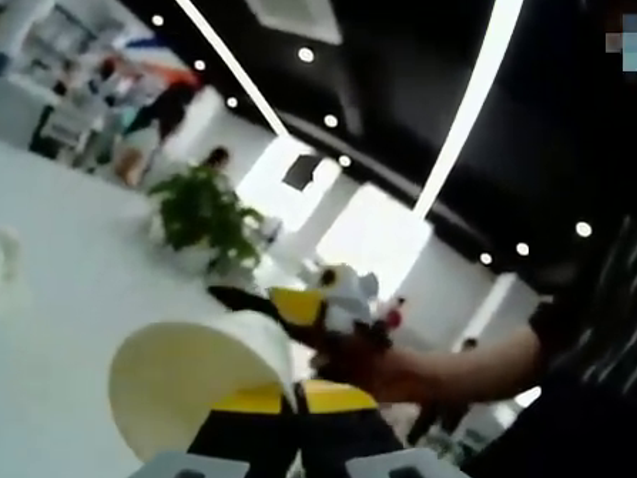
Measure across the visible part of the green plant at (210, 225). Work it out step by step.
True size ≈ 36.8 cm
Edges: (166, 180), (251, 266)
Size in the image = √((251 − 166)² + (266 − 180)²) = 121 px
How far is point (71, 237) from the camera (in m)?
0.566
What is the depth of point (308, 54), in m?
2.592
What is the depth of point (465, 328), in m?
4.875
